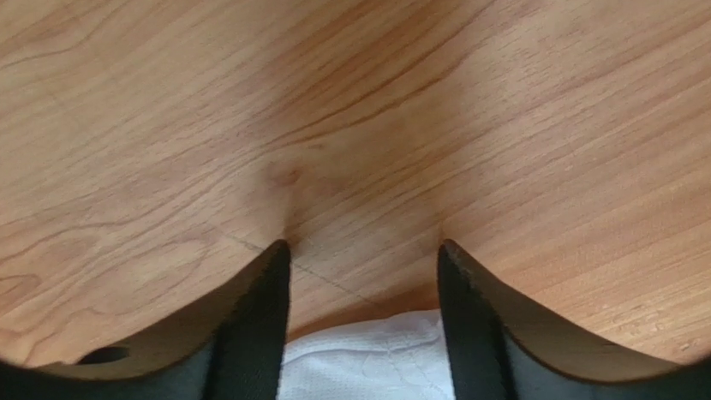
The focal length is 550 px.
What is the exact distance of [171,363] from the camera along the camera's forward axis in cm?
7.1

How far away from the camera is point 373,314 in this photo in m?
0.163

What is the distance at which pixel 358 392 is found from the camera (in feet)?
0.584

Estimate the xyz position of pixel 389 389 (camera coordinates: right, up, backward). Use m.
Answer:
(0.011, -0.060, -0.177)

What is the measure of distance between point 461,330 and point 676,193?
0.075 meters

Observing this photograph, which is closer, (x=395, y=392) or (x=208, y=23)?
(x=208, y=23)

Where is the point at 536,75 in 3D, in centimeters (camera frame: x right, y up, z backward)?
(4.3, 2.9, -12.8)

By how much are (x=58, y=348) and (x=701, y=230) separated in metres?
0.191

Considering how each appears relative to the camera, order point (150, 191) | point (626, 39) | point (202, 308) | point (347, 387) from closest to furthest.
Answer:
point (202, 308)
point (626, 39)
point (150, 191)
point (347, 387)

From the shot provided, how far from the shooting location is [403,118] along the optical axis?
134 millimetres

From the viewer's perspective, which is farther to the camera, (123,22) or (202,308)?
(123,22)

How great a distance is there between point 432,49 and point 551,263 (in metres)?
0.069

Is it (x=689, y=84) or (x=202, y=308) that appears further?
(x=689, y=84)

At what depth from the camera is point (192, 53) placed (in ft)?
0.423

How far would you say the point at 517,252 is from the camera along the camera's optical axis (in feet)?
0.495

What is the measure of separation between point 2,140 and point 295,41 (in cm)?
8.0

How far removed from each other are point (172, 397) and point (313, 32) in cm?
8.8

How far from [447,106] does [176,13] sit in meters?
0.066

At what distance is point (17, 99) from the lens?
13.5cm

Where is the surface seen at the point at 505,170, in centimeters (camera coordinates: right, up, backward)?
(3.8, 0.7, -14.0)

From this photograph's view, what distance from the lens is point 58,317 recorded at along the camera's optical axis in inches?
6.59

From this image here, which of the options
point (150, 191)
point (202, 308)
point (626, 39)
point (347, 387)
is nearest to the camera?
point (202, 308)

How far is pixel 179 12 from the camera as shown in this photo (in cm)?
12.4
